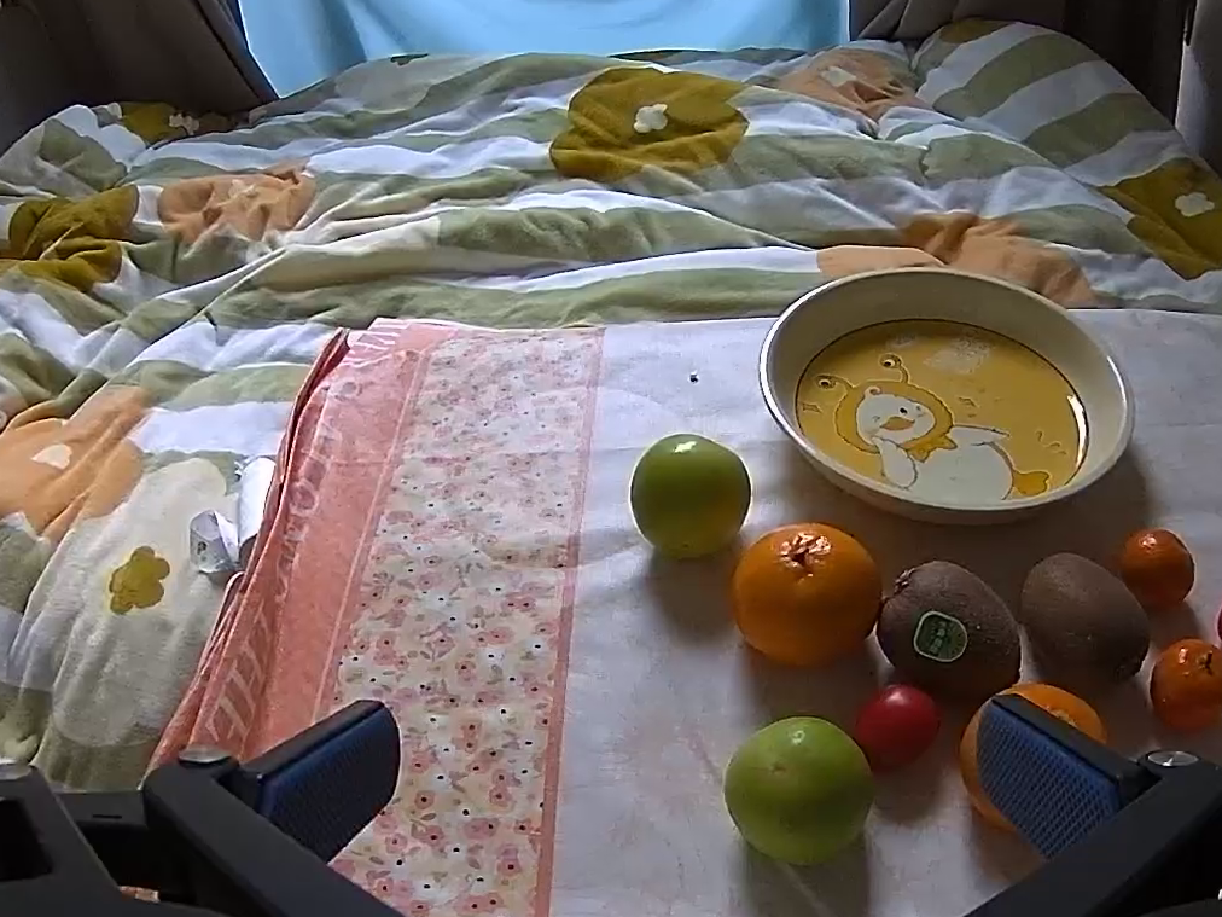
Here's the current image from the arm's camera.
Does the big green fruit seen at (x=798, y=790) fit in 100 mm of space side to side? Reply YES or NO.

YES

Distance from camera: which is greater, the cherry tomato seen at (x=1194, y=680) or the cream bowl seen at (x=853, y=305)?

the cream bowl

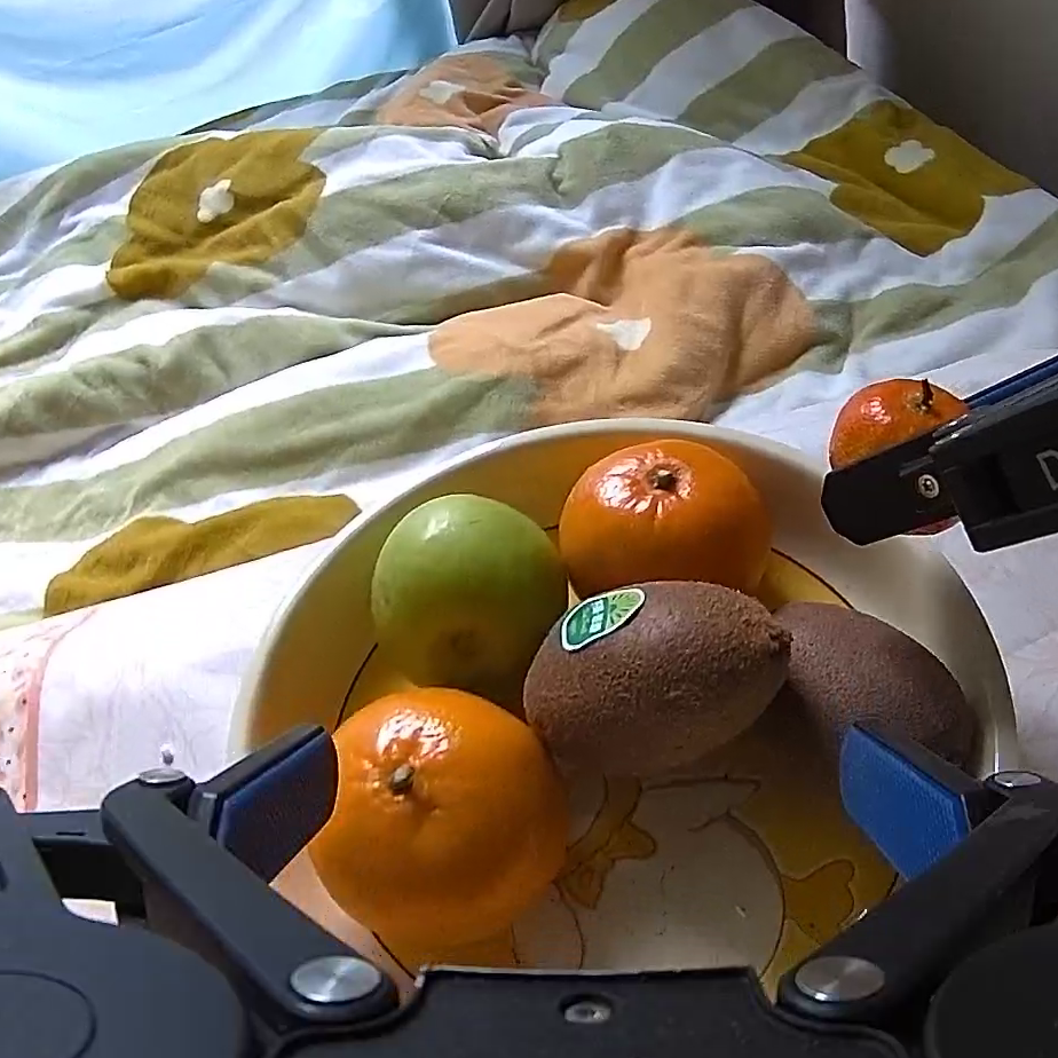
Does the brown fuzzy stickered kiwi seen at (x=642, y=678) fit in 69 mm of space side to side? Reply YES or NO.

YES

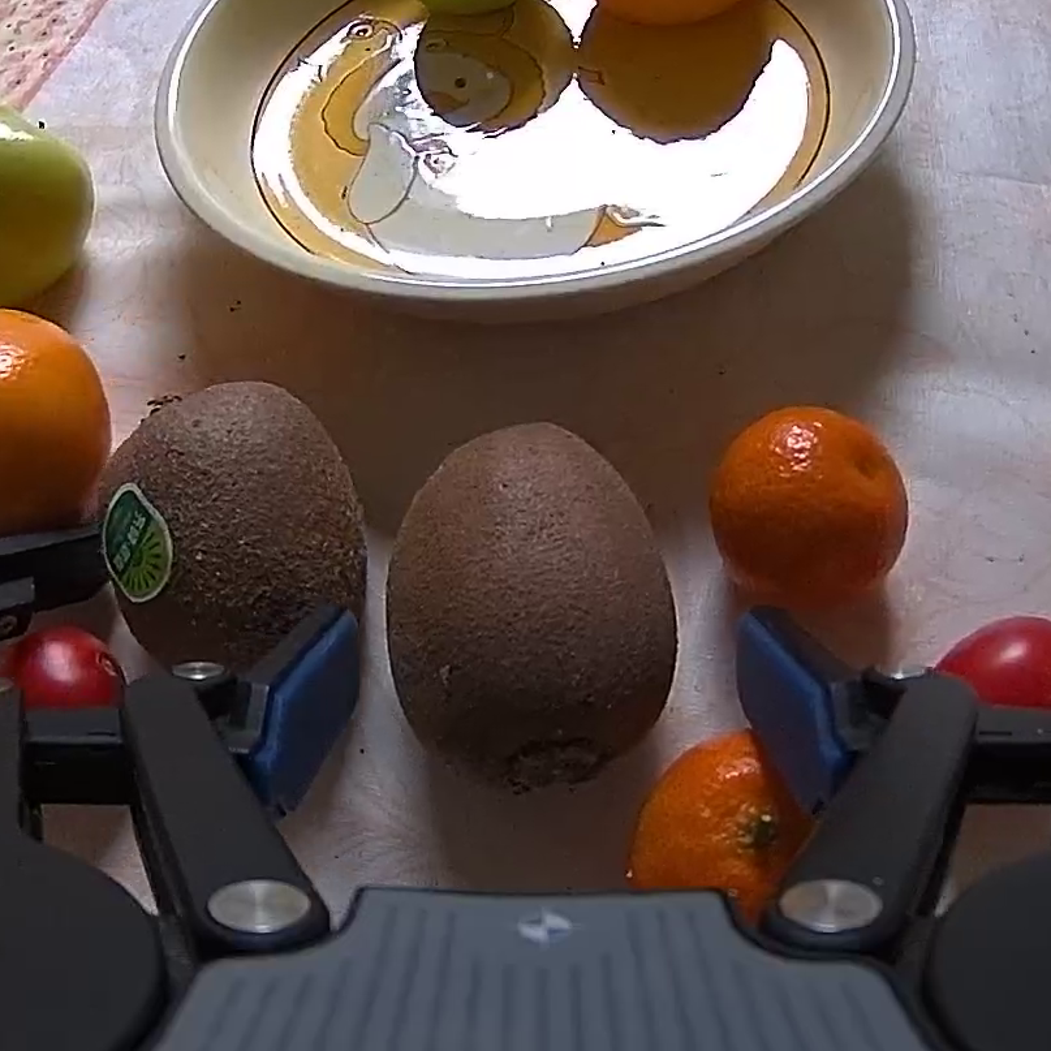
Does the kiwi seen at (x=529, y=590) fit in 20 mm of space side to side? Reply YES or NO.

NO

